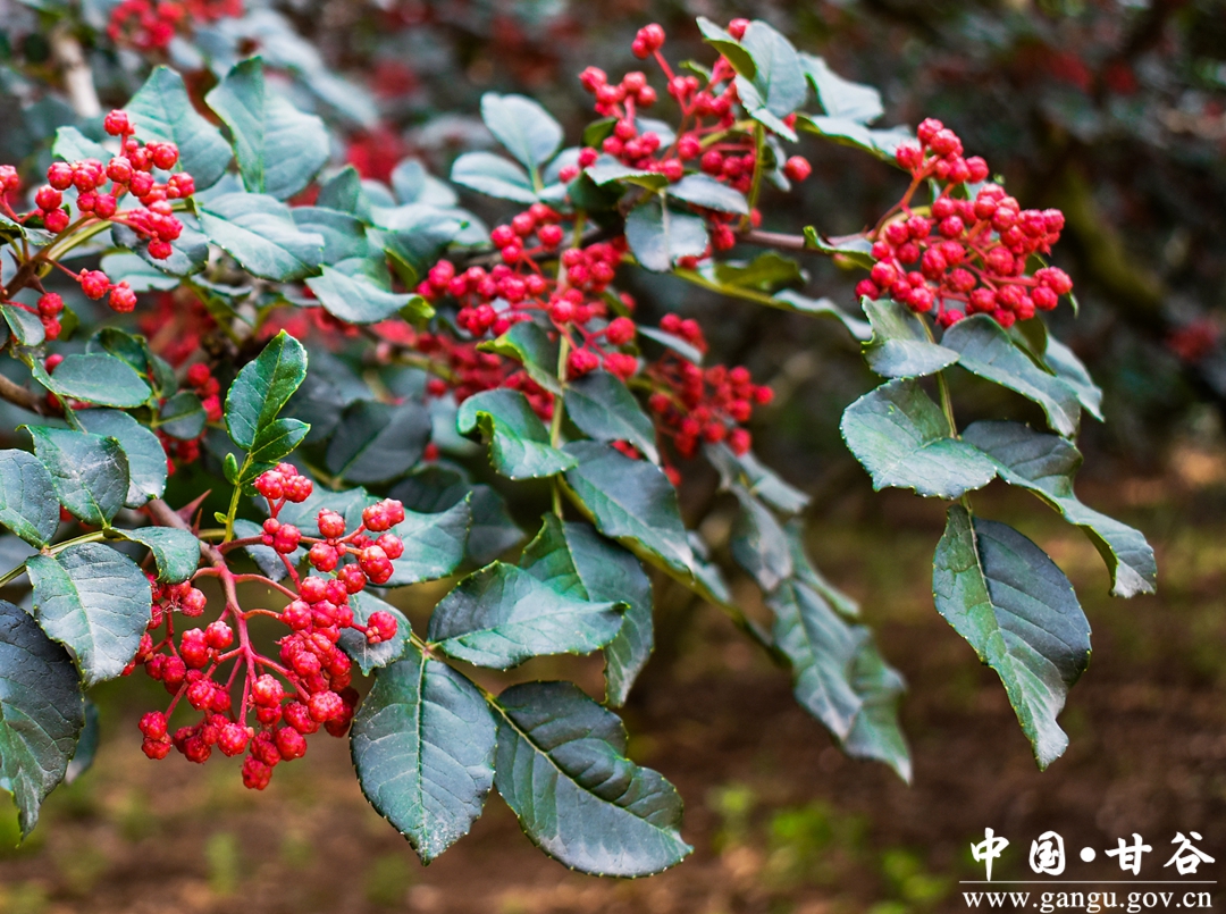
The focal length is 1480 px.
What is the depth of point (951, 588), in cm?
26.7
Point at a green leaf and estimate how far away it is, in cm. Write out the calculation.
Location: (1013, 620)
Edge pixels: (956, 504), (1067, 745)
Apparent span = √((1067 − 956)² + (745 − 504)²) = 265 px
True span ≈ 4.8 cm
Depth = focal length × true span / apparent span = 1480 × 4.8 / 265 = 26.8 cm
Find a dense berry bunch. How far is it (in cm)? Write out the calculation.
Location: (297, 659)
Edge pixels: (187, 759), (376, 504)
Apparent span = √((376 − 187)² + (759 − 504)²) = 317 px
True span ≈ 5.5 cm
Depth = focal length × true span / apparent span = 1480 × 5.5 / 317 = 25.7 cm
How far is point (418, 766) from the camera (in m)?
0.257
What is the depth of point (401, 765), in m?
0.256
